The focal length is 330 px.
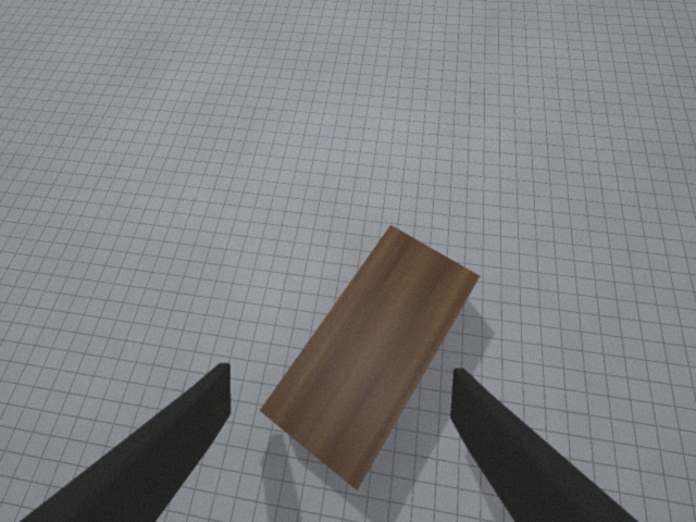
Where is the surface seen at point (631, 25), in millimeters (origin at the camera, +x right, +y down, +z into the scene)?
(183, -152, 212)

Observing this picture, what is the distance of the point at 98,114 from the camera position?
0.671ft

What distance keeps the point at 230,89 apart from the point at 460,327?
196 millimetres

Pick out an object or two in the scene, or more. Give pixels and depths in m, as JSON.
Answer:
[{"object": "block", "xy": [370, 353], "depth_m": 0.122}]

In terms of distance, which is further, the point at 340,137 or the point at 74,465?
the point at 340,137

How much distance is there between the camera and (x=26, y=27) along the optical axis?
238 mm

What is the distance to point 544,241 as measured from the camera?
0.530ft

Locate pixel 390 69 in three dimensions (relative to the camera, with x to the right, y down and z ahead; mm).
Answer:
(27, -121, 207)

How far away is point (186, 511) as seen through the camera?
0.421 ft

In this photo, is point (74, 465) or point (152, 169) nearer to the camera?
point (74, 465)

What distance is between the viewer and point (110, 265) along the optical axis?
16.7 cm

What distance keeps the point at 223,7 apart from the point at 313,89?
0.353ft

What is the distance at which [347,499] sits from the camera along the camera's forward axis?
127 mm

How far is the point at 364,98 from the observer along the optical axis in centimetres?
20.0

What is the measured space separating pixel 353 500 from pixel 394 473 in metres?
0.018

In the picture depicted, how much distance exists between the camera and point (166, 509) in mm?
129

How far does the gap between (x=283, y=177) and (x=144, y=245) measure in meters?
0.081

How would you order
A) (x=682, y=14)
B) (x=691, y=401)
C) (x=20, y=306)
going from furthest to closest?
(x=682, y=14) > (x=20, y=306) > (x=691, y=401)
